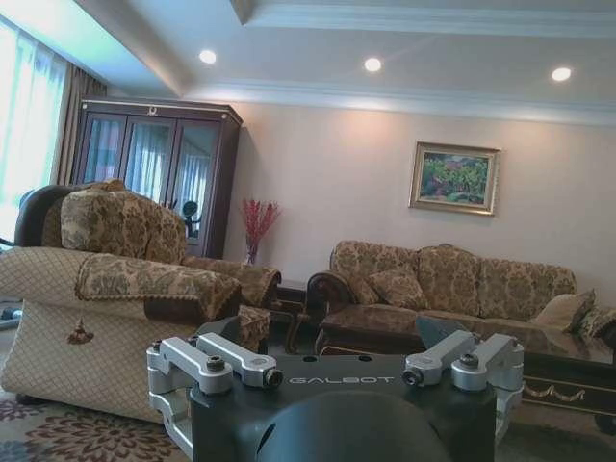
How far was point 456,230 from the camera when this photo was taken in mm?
3450

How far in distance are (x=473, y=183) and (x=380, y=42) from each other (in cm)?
149.7

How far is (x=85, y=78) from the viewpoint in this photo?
3.676 m

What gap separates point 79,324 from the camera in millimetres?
1364

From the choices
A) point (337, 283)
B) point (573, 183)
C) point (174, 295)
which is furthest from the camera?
point (573, 183)

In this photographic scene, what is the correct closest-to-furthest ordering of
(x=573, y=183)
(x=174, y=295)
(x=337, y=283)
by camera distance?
(x=174, y=295)
(x=337, y=283)
(x=573, y=183)

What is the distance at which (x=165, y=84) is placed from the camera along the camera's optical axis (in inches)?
142.90

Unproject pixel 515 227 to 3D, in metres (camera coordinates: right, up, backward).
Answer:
(1.854, 0.079, -3.382)

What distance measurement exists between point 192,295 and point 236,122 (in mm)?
2670

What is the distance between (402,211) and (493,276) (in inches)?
37.60

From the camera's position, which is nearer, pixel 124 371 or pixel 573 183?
pixel 124 371

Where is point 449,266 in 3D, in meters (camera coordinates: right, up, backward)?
(1.179, -0.251, -3.185)

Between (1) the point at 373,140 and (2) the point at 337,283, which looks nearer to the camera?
(2) the point at 337,283

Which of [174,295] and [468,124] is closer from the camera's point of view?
[174,295]

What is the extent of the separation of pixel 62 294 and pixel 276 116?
2.802m

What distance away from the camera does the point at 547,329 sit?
2.396 m

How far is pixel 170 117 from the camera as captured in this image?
3453 millimetres

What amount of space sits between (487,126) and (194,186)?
2.740 meters

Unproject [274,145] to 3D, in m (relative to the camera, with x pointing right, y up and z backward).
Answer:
(-0.335, 0.890, -3.726)

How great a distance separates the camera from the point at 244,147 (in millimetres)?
3764

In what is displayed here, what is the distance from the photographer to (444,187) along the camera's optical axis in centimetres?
348.7

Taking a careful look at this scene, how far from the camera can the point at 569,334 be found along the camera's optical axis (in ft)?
7.213

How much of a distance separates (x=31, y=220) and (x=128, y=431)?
0.918 meters
